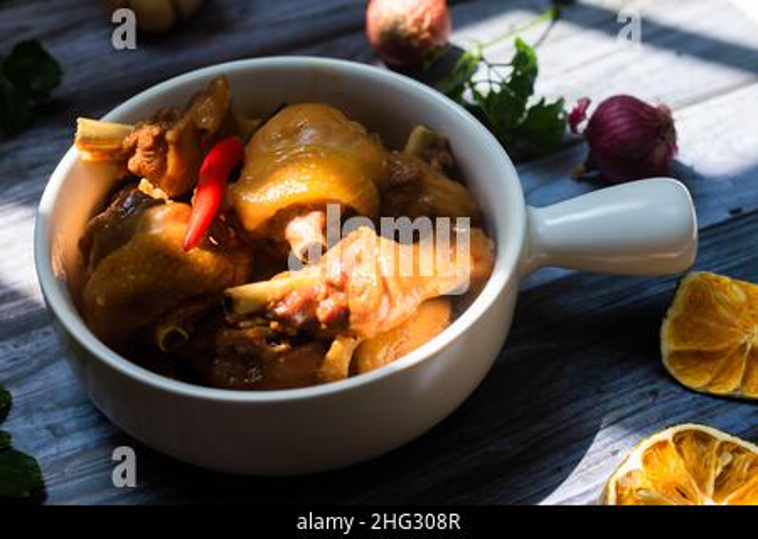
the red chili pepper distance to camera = 52.9 cm
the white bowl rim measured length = 15.4 cm
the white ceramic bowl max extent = 20.4 cm
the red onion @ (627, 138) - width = 3.3 cm
